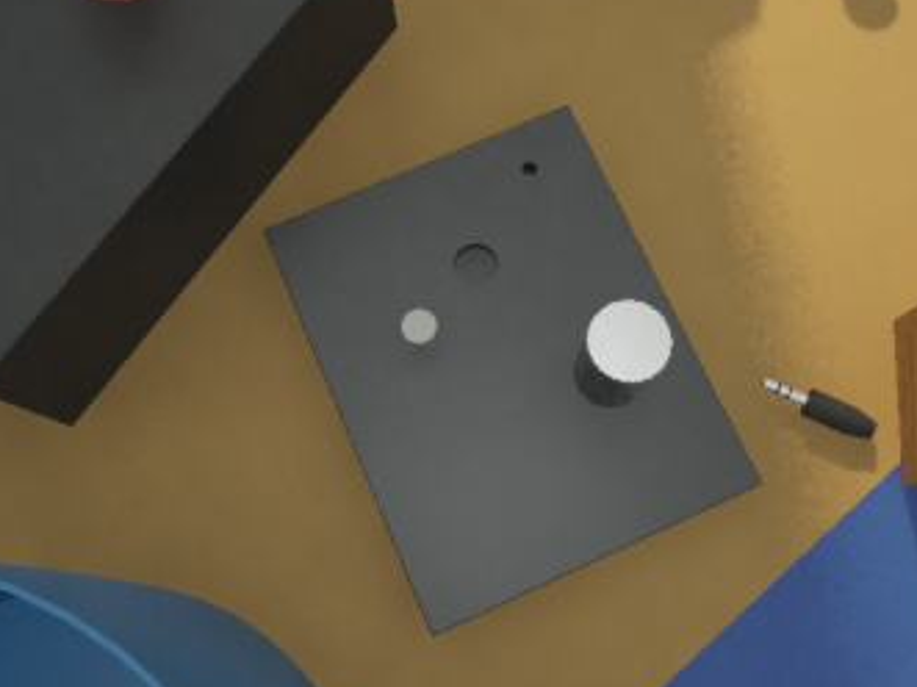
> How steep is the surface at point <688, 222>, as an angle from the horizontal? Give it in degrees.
0
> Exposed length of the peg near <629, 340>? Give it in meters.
0.039
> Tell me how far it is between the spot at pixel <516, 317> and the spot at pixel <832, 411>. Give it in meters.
0.096
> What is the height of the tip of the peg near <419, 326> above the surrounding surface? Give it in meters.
0.011
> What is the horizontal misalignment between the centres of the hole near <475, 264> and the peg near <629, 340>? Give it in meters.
0.051
